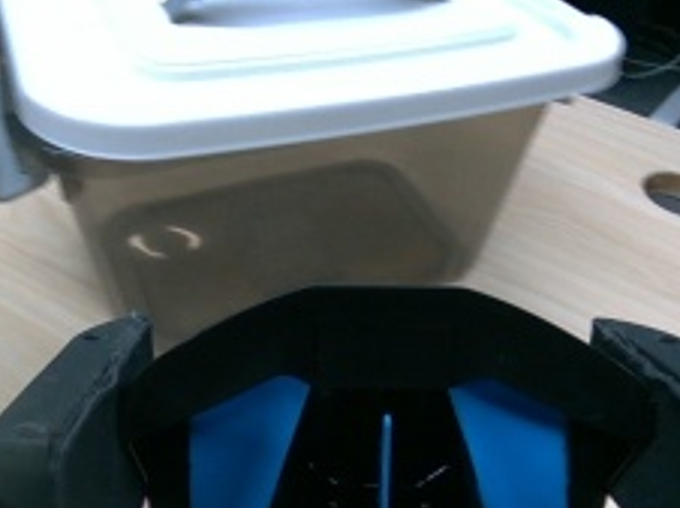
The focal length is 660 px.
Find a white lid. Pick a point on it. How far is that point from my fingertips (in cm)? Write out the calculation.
Where the fingertips would meet: pixel (363, 353), depth ≈ 11.2 cm
White lid: pixel (320, 52), depth ≈ 24.1 cm
Forward = object depth - fingertip depth = 24.1 - 11.2 = 12.9 cm
Right of the fingertips ≈ -0.6 cm
Down from the fingertips ≈ -10.4 cm
Distance = √(forward² + right² + down²) = √(12.9² + (-0.6)² + (-10.4)²) = 16.6 cm
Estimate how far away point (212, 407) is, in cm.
7.6
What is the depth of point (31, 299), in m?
0.337
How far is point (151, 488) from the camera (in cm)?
7.9
